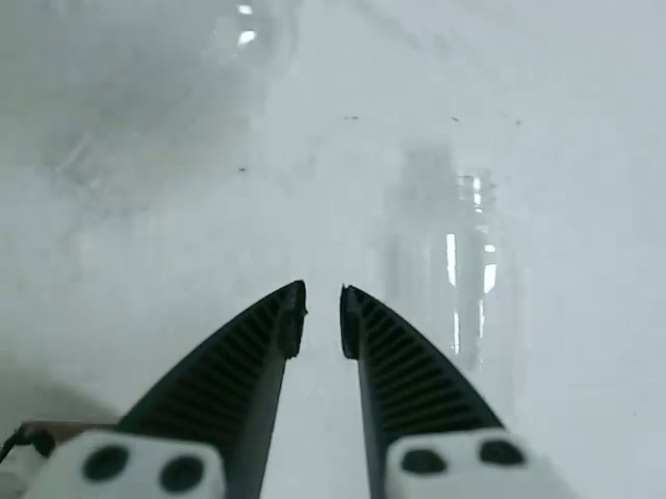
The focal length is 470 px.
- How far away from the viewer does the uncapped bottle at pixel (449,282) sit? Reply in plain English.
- In this image, the depth of the uncapped bottle at pixel (449,282) is roughly 8.6in.
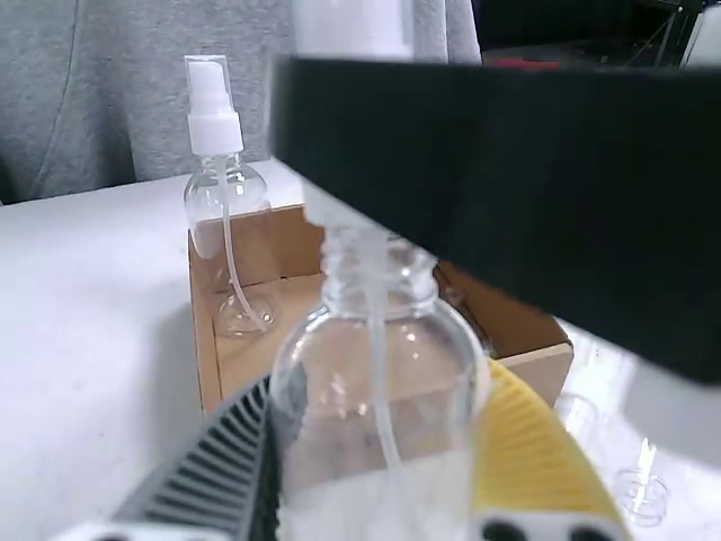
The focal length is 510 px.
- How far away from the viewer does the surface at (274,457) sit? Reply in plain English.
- In this image, the depth of the surface at (274,457) is roughly 3.8in.
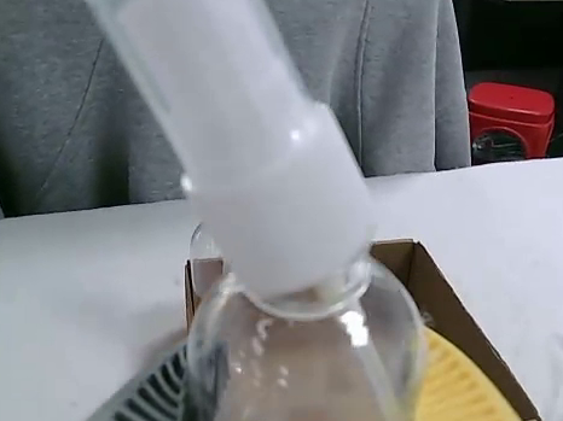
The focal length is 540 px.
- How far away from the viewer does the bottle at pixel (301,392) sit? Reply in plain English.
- In this image, the depth of the bottle at pixel (301,392) is roughly 3.5in.
